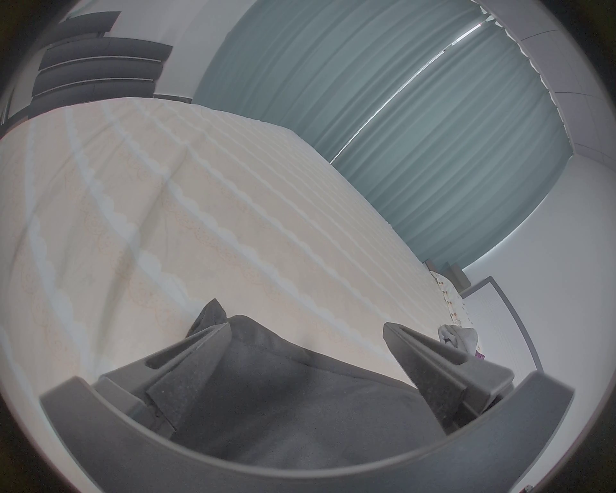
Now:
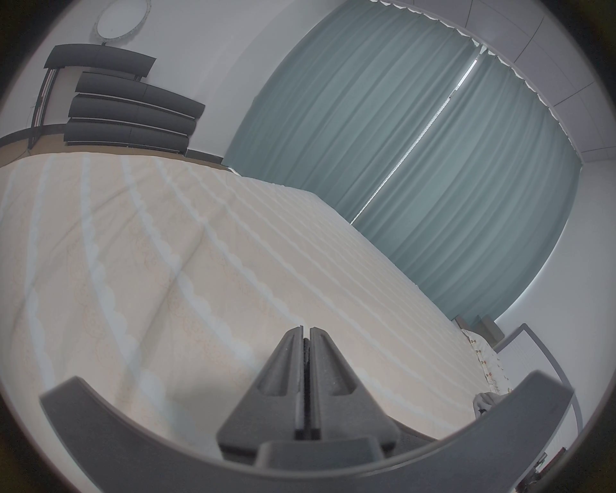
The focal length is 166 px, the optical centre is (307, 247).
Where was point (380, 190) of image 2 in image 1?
[360, 129]
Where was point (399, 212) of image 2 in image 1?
[378, 153]
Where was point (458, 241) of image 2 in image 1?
[435, 188]
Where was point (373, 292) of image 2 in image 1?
[346, 217]
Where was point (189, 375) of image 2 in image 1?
[182, 252]
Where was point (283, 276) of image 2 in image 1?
[260, 189]
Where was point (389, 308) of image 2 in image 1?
[360, 232]
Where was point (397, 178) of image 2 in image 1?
[379, 120]
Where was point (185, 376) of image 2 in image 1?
[179, 253]
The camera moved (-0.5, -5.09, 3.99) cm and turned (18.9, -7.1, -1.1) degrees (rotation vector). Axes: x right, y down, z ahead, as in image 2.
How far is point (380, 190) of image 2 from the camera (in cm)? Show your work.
Match in image 1: (360, 129)
Lens distortion: too large to triangulate
Estimated depth ≈ 121.5 cm
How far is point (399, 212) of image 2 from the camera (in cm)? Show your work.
Match in image 1: (378, 153)
Lens distortion: too large to triangulate
Estimated depth ≈ 118.6 cm
